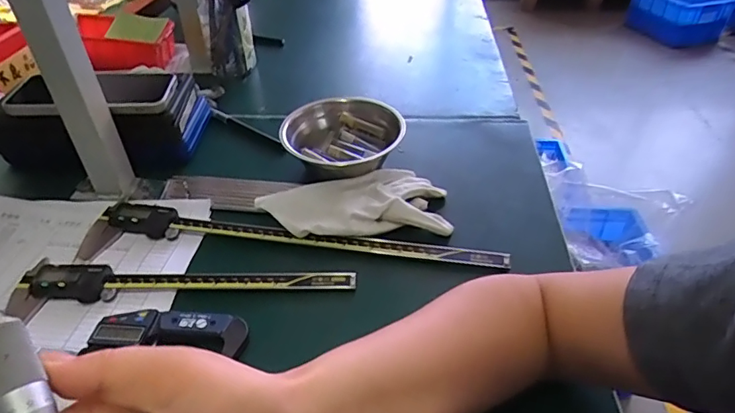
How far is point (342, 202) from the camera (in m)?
0.48
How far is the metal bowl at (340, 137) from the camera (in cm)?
55.1
